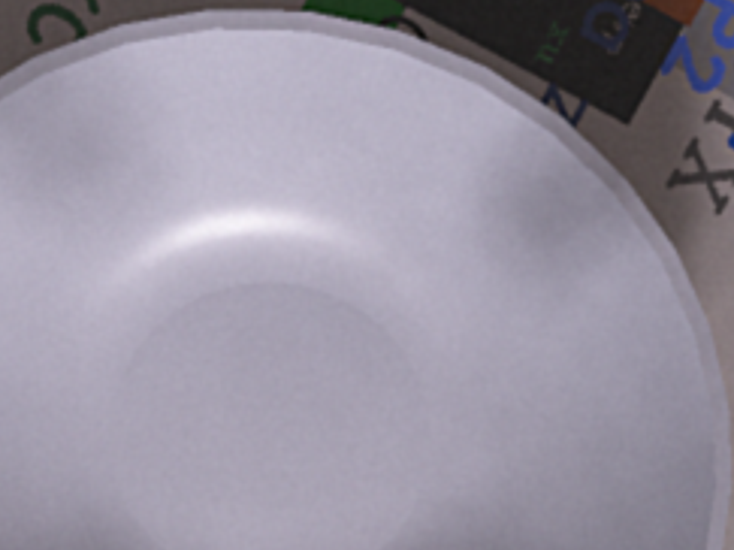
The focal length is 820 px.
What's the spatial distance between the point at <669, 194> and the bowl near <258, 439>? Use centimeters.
10.9 centimeters
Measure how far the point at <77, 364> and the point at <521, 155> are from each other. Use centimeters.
10.7 centimeters
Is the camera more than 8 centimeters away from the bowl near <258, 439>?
yes
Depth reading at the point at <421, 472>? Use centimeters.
19.3 centimeters
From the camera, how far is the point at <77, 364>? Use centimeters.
18.4 centimeters
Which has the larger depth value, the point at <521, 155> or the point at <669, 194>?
the point at <669, 194>
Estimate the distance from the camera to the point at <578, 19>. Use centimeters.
18.6 centimeters
